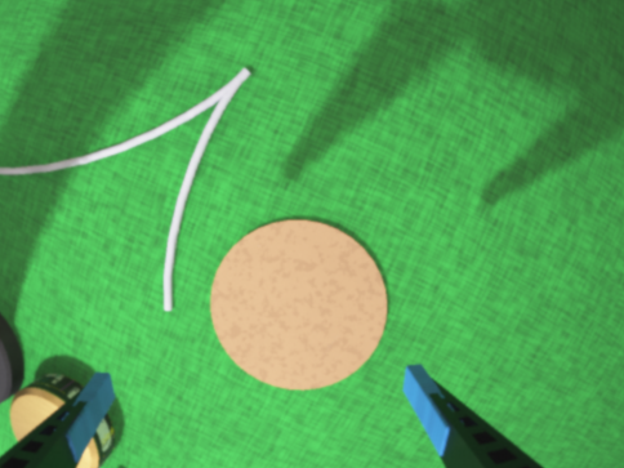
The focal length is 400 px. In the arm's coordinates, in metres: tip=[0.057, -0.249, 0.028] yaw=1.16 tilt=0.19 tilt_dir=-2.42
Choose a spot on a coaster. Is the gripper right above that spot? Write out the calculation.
Coaster: pixel (298, 304)
Going straight down, the gripper lands at: (289, 304)
Error right in the picture ≈ 0.005 m
Error up in the picture ≈ 0.000 m
Picture right, in the arm's axes = (cos(yaw), sin(yaw)) = (cos(1.16), sin(1.16)) = (0.399, 0.917)
Picture up, in the arm's axes = (-sin(yaw), cos(yaw)) = (-0.917, 0.399)
Move = error right × picture right + error up × picture up = 0.005 × (0.399, 0.917) + 0.000 × (-0.917, 0.399) = (0.002, 0.005) m
Goal = tip + move = (0.057, -0.249) + (0.002, 0.005) = (0.059, -0.244) m
Distance to move = √(0.002² + 0.005²) = 0.005 m
Lined up (within 0.02 m)? 0.005 < 0.02, so yes
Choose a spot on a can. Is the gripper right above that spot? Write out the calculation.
Can: pixel (44, 404)
Going straight down, the gripper lands at: (289, 304)
Error right in the picture ≈ -0.168 m
Error up in the picture ≈ -0.072 m
Picture right, in the arm's axes = (cos(yaw), sin(yaw)) = (cos(1.16), sin(1.16)) = (0.399, 0.917)
Picture up, in the arm's axes = (-sin(yaw), cos(yaw)) = (-0.917, 0.399)
Move = error right × picture right + error up × picture up = -0.168 × (0.399, 0.917) + (-0.072) × (-0.917, 0.399) = (-0.001, -0.183) m
Goal = tip + move = (0.057, -0.249) + (-0.001, -0.183) = (0.056, -0.432) m
Distance to move = √((-0.001)² + (-0.183)²) = 0.183 m
Lined up (within 0.02 m)? 0.183 ≥ 0.02, so no
